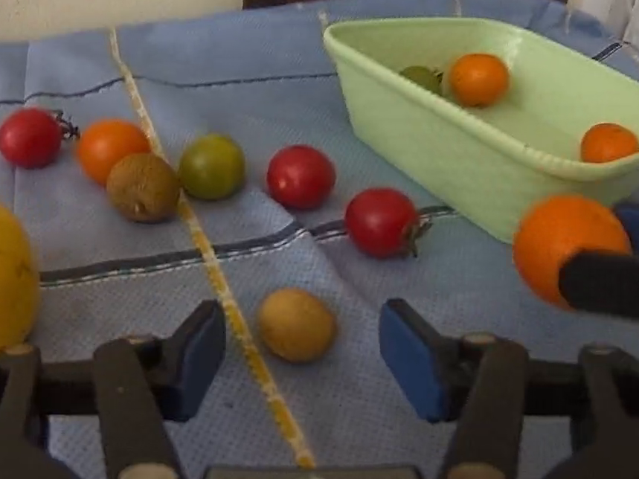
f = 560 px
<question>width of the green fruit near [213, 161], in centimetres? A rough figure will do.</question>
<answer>3 cm</answer>
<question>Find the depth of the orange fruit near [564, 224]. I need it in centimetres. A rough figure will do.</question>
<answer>16 cm</answer>
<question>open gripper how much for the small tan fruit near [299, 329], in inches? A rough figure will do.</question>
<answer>1 in</answer>
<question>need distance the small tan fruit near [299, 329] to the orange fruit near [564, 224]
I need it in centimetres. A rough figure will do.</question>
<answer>9 cm</answer>
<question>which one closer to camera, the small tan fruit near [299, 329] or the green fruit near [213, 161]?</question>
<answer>the small tan fruit</answer>
